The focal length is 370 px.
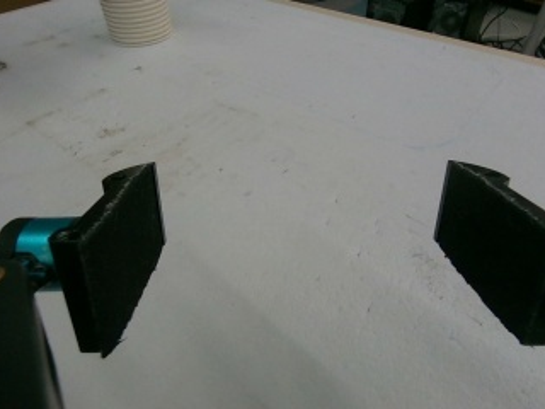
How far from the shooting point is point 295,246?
207mm

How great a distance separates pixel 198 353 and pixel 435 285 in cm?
12.0

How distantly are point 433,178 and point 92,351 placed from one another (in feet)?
0.748

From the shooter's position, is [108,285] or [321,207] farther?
[321,207]

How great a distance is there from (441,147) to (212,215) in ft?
0.564

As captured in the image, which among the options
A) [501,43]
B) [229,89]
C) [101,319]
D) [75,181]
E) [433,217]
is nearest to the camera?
[101,319]

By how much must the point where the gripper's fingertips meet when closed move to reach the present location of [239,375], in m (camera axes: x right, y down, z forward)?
(-0.022, 0.067, 0.046)

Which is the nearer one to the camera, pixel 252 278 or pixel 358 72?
pixel 252 278

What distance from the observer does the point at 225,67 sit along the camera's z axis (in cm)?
37.0

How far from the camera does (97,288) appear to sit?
2.88 inches

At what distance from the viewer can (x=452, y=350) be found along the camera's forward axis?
164 millimetres

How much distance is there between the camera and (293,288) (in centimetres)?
18.7

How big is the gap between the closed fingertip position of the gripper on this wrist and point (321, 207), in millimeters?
117

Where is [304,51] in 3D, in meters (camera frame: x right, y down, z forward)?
(0.033, -0.162, 0.392)

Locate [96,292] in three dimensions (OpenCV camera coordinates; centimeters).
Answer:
(-3.5, 1.7, 7.3)

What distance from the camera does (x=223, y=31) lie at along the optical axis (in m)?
0.441

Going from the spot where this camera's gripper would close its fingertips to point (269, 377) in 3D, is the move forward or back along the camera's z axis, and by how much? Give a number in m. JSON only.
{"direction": "forward", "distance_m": 0.045}

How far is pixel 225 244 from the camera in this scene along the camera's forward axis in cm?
20.9

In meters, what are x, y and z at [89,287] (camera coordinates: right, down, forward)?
(-0.035, 0.016, 0.070)

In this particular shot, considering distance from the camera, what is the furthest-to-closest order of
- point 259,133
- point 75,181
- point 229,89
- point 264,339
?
1. point 229,89
2. point 259,133
3. point 75,181
4. point 264,339

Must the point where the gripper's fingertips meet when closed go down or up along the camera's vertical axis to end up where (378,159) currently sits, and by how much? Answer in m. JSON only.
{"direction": "up", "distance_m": 0.038}

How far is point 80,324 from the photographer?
7.3 cm

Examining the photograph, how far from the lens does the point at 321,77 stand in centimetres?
34.9

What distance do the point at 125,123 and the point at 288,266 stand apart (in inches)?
7.61

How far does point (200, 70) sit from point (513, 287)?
13.59 inches

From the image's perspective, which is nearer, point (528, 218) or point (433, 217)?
point (528, 218)
